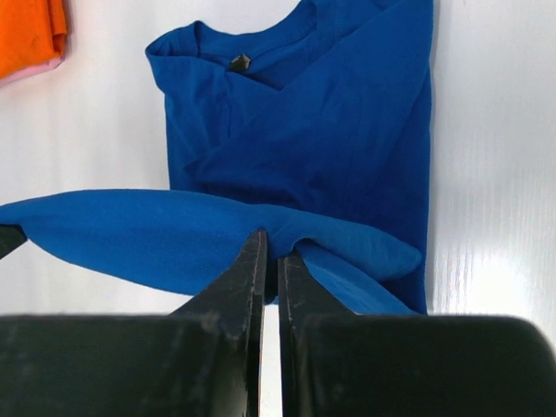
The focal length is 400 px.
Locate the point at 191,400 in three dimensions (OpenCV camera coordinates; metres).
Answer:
(-0.007, 0.016, 0.033)

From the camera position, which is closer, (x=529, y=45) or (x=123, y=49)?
(x=529, y=45)

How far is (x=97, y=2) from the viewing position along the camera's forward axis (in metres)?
0.459

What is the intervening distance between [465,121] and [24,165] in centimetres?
59.7

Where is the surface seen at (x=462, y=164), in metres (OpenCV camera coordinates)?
(0.125, -0.030, 0.265)

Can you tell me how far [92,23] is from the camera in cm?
46.8

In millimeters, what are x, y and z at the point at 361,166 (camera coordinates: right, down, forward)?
(62, -31, 295)

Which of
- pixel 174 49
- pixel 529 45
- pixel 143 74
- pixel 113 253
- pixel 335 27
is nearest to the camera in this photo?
pixel 113 253

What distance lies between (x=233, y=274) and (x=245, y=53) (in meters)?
0.285

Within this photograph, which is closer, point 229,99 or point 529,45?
point 529,45

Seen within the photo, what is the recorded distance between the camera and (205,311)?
3.20 inches

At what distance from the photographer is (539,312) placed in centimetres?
24.9

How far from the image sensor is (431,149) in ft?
0.903

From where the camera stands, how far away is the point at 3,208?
27.3cm

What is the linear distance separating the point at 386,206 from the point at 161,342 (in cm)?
27.2

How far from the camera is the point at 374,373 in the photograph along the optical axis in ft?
0.103

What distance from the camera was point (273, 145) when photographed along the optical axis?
33.4cm

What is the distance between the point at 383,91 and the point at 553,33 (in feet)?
0.343

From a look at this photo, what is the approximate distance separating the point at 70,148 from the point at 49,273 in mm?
194

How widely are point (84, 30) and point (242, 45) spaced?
250 mm

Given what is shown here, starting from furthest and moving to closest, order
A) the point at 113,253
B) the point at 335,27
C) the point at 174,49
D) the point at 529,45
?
the point at 174,49, the point at 335,27, the point at 529,45, the point at 113,253

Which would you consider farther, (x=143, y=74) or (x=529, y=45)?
(x=143, y=74)

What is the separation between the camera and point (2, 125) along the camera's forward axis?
2.008 ft
